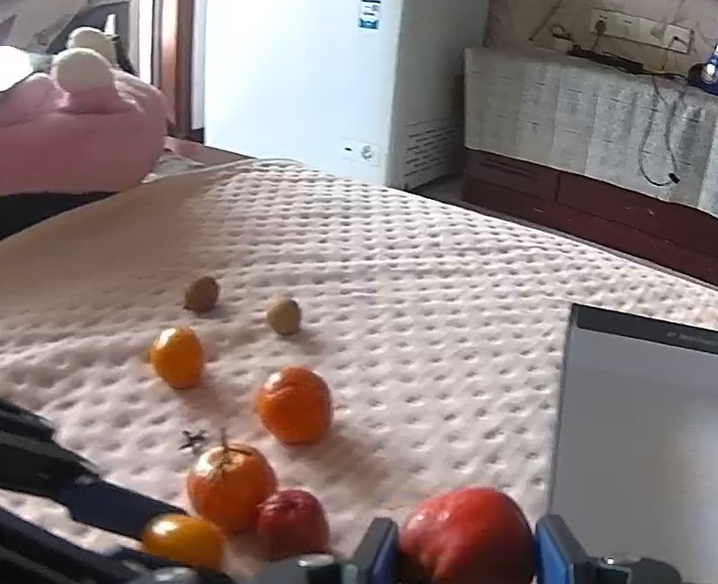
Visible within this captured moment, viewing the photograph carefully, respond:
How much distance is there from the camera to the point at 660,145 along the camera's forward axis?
1630 mm

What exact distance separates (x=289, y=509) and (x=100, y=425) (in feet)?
0.457

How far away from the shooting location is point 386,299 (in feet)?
1.552

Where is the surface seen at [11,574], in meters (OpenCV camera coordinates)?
(-0.095, 0.069, 0.144)

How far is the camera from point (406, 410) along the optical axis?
0.355 metres

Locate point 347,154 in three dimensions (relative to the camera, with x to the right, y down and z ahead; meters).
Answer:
(-0.041, -0.435, 2.052)

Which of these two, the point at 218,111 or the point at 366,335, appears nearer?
the point at 366,335

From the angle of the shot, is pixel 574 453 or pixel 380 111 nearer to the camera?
pixel 574 453

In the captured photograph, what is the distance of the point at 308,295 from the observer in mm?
475

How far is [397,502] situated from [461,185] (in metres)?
1.909

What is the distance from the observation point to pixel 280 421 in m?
0.317

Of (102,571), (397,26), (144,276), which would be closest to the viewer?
(102,571)

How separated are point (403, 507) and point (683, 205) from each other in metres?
1.644

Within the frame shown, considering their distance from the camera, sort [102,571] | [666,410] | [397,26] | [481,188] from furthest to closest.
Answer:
[481,188]
[397,26]
[666,410]
[102,571]

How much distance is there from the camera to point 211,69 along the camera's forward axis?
225.6 centimetres

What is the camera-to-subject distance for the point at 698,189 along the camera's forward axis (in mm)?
1599

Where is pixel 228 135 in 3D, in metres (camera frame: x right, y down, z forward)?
(-0.484, -0.572, 2.329)

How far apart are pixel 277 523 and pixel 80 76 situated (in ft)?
1.608

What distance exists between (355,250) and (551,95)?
4.832 ft

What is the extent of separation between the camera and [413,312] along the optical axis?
0.456 meters

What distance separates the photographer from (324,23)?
192.4 cm

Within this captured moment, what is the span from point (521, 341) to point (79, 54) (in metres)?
0.476
